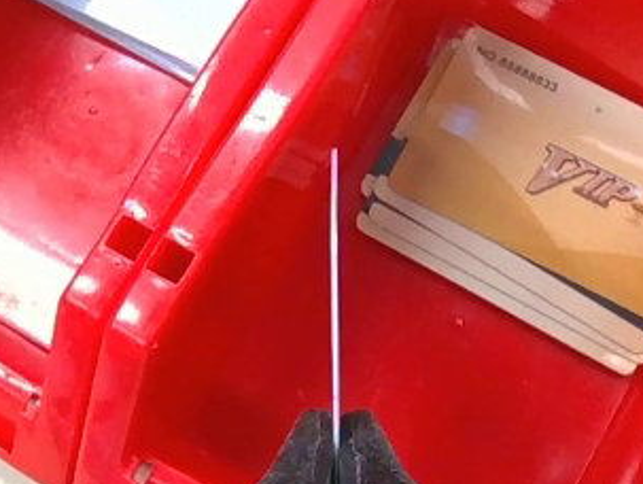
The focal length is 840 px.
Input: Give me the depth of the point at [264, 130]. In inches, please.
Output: 6.3 in, roughly.
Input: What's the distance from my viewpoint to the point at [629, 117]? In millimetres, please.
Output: The camera is 232 mm from the point at [629, 117].
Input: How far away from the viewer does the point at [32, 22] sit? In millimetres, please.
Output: Approximately 251 mm.
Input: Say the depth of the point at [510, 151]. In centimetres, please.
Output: Its depth is about 23.0 cm.
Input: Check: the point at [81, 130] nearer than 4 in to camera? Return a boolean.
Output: false
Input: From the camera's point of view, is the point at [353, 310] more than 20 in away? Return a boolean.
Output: false
